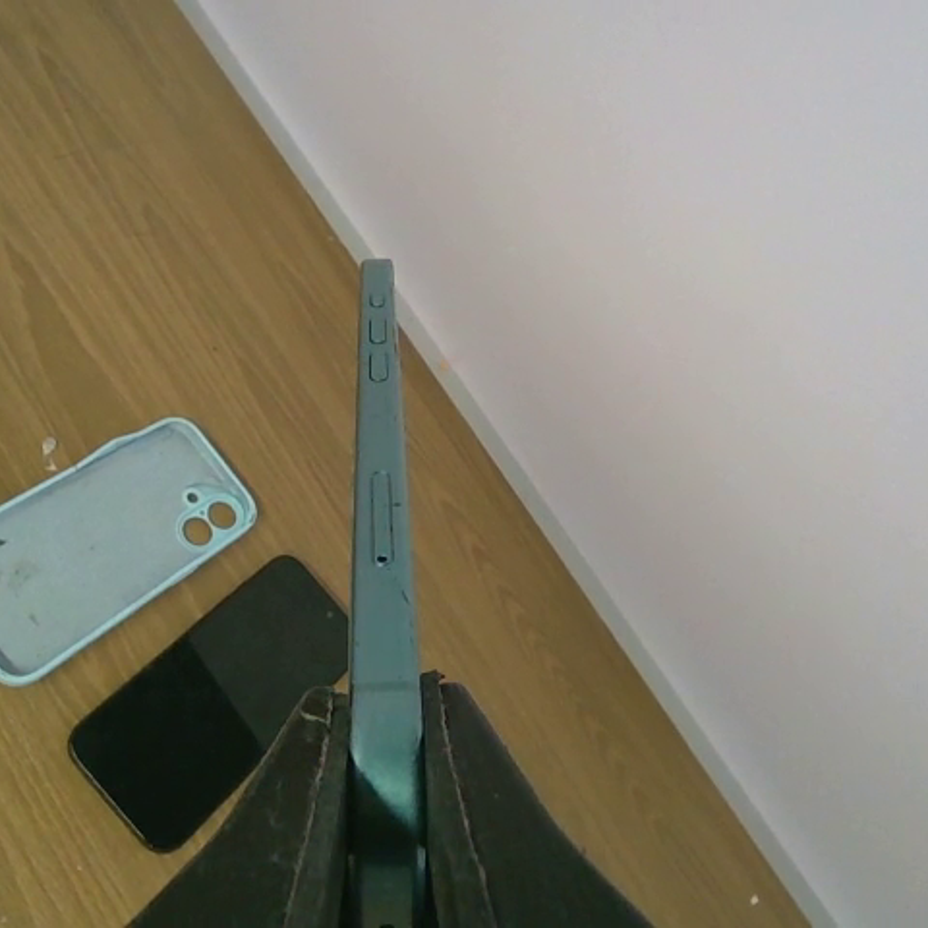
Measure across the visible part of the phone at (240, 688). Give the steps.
True span: about 14.6 cm
Edge pixels: (109, 801), (338, 605)
Apparent span = sqrt((338 - 109)^2 + (801 - 605)^2) = 301 px
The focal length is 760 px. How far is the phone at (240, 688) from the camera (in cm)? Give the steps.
Distance from the camera = focal length * true span / apparent span = 760 * 14.6 / 301 = 36.9 cm
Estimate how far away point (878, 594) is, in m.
0.420
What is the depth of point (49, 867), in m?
0.309
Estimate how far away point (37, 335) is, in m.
0.401
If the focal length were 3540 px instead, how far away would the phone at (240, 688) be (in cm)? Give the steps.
Distance from the camera = focal length * true span / apparent span = 3540 * 14.6 / 301 = 171.7 cm
